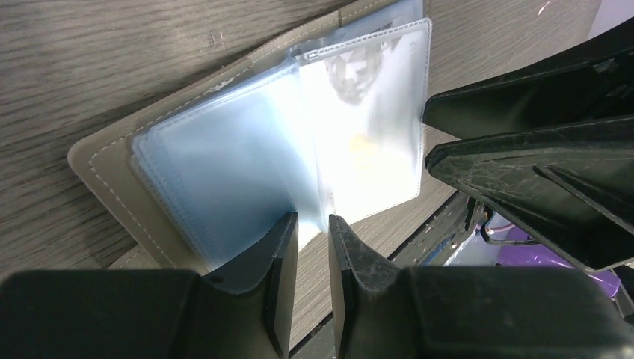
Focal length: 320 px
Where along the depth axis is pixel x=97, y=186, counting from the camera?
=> 90 mm
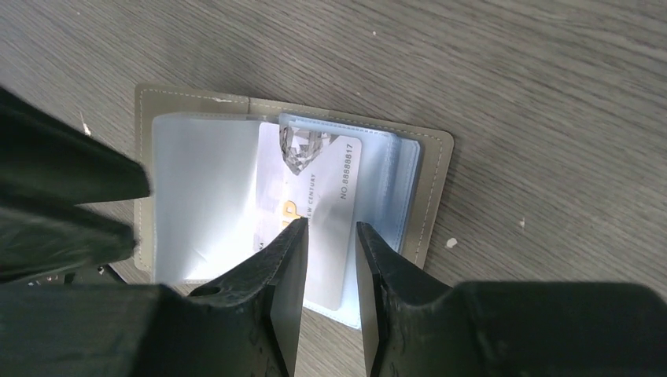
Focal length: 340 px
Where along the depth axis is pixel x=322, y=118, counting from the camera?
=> 164 mm
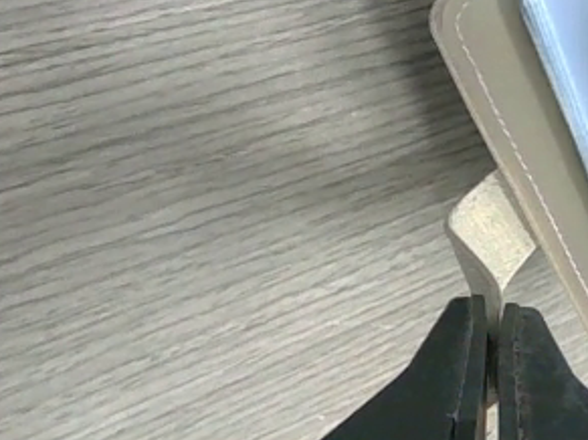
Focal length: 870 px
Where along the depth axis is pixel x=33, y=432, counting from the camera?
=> 185 mm
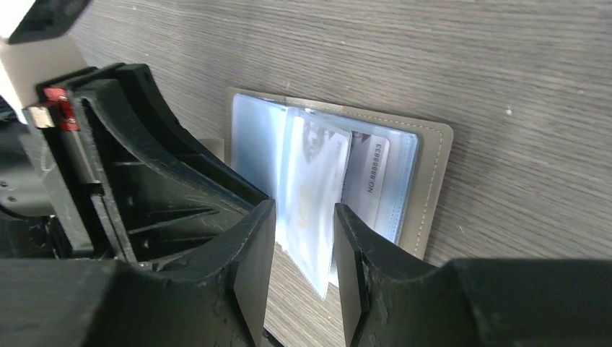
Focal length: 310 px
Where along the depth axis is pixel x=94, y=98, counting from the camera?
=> 132 mm
